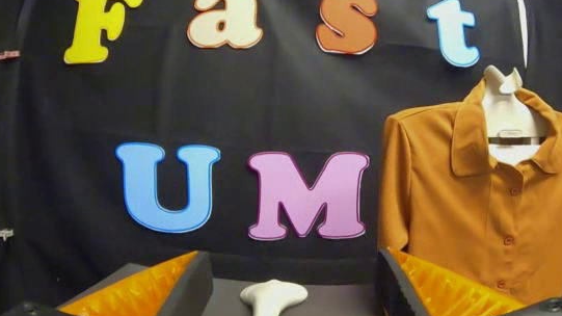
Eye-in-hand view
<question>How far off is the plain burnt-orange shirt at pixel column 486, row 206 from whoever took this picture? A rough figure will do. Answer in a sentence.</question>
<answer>The estimated depth of the plain burnt-orange shirt at pixel column 486, row 206 from the camera is 18 in.</answer>
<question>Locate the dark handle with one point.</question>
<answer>There isn't a dark handle in this view.</answer>
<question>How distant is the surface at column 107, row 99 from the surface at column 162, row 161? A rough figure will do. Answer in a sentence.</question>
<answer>The distance of the surface at column 162, row 161 from the surface at column 107, row 99 is about 11 in.</answer>
